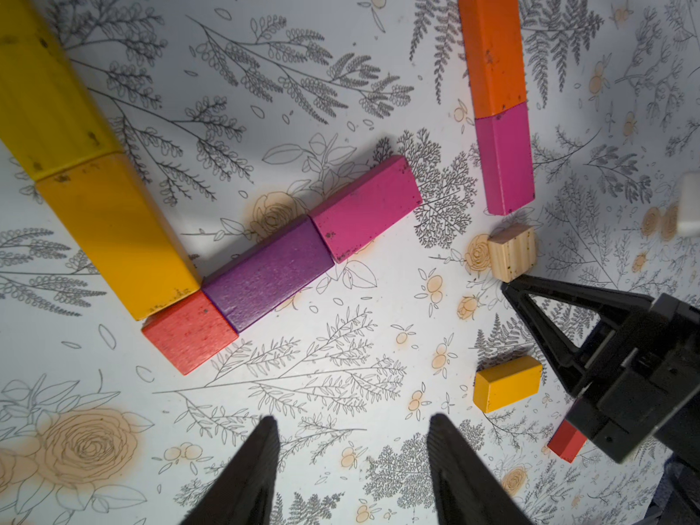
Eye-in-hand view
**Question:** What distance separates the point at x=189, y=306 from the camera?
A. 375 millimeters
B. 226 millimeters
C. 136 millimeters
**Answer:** C.

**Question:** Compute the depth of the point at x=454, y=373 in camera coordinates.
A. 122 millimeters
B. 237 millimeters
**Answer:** B.

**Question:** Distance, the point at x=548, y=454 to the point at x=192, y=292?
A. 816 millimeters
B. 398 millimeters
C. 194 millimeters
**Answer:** B.

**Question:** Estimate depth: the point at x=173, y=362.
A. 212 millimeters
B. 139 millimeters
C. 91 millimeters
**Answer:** B.

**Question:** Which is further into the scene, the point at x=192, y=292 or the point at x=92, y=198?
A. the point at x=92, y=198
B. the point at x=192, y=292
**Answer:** B.

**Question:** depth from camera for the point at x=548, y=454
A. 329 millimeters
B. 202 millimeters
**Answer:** A.

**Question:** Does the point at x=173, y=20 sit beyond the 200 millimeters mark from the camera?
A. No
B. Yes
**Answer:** A.

